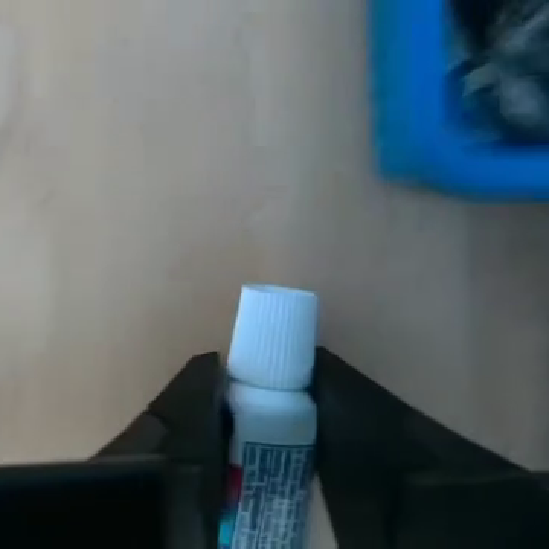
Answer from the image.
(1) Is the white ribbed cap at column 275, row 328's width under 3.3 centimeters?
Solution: Yes.
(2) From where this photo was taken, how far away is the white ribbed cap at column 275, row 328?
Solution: 8.6 centimeters.
